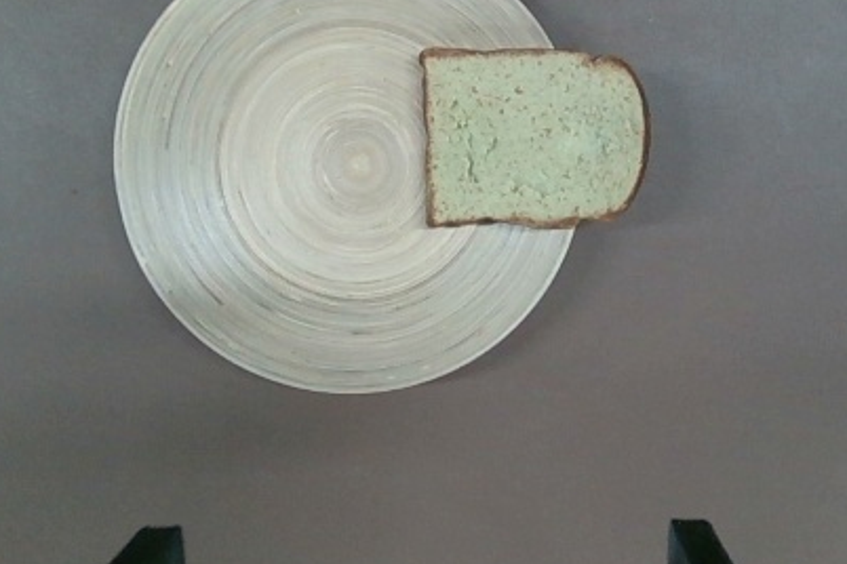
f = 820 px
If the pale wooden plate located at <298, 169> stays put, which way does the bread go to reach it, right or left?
left
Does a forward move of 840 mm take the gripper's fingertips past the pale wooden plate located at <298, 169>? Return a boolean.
True
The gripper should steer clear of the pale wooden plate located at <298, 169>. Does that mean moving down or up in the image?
down
